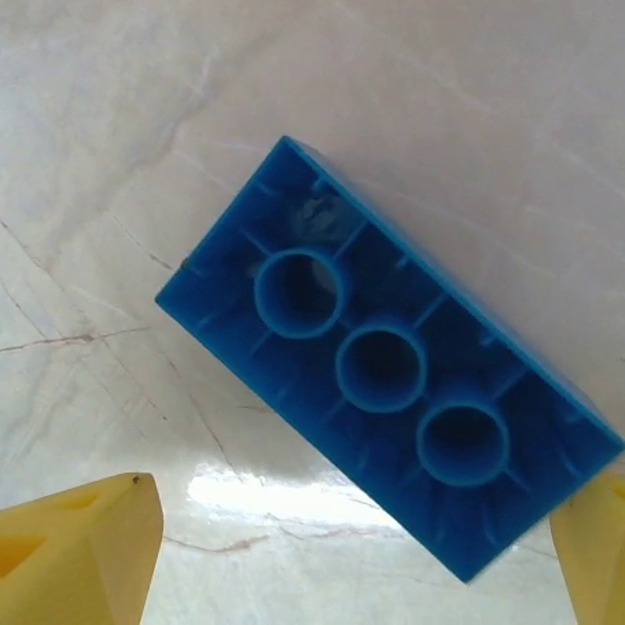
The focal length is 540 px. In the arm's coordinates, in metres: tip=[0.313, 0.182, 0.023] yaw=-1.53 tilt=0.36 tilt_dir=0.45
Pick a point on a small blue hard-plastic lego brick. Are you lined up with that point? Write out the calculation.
Small blue hard-plastic lego brick: pixel (296, 289)
Going straight down, the gripper lands at: (364, 468)
Error right in the image ≈ -0.011 m
Error up in the image ≈ 0.036 m
Image right, in the arm's axes = (cos(yaw), sin(yaw)) = (cos(-1.53), sin(-1.53)) = (0.041, -0.999)
Image up, in the arm's axes = (-sin(yaw), cos(yaw)) = (0.999, 0.041)
Move = error right × image right + error up × image up = -0.011 × (0.041, -0.999) + 0.036 × (0.999, 0.041) = (0.036, 0.012) m
Target = tip + move = (0.313, 0.182) + (0.036, 0.012) = (0.349, 0.194) m
Distance to move = √(0.036² + 0.012²) = 0.038 m
Lined up (within 0.02 m)? 0.038 ≥ 0.02, so no
